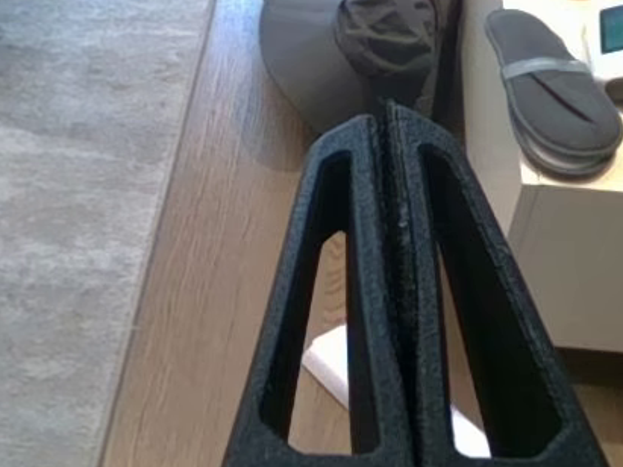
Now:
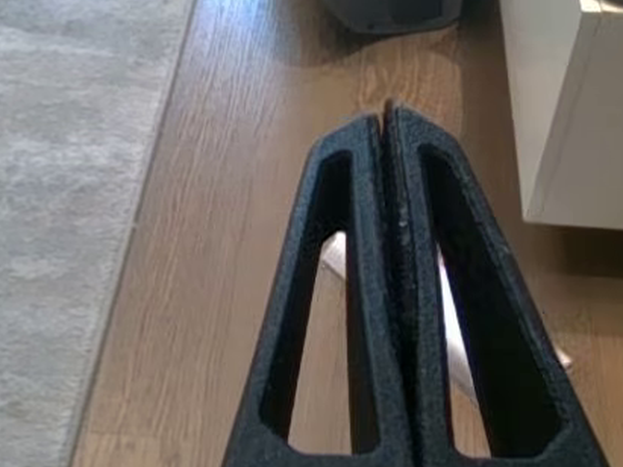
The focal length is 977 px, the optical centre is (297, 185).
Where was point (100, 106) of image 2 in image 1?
[103, 210]
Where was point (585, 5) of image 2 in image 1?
[525, 177]
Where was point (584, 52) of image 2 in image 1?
[524, 217]
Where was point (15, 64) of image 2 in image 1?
[26, 167]
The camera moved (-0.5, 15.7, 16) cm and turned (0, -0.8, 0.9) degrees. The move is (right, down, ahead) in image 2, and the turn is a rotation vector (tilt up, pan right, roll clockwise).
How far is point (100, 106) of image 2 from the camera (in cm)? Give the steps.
Match in image 1: (103, 210)
Lens distortion: small
Without the rotation = (103, 210) rotated by (0, 0.8, -0.9) degrees = (118, 213)
Parallax in y = 213 - 106 = 107 px
Pixels from centre = 213 - 185 = 28 px
Depth = (focal length * move down - pixels from centre * move ahead) / parallax = (977 * 15.7 - 28 * 16) / 107 = (15338.9 - 448) / 107 = 14890.9 / 107 = 139.2 cm
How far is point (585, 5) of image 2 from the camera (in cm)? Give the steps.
Match in image 1: (525, 177)
Lens distortion: small
Without the rotation = (525, 177) rotated by (0, 0.8, -0.9) degrees = (539, 173)
Parallax in y = 173 - 5 = 168 px
Pixels from centre = 173 - 185 = -12 px
Depth = (focal length * move down - pixels from centre * move ahead) / parallax = (977 * 15.7 - (-12) * 16) / 168 = (15338.9 - (-192)) / 168 = 15530.9 / 168 = 92.4 cm
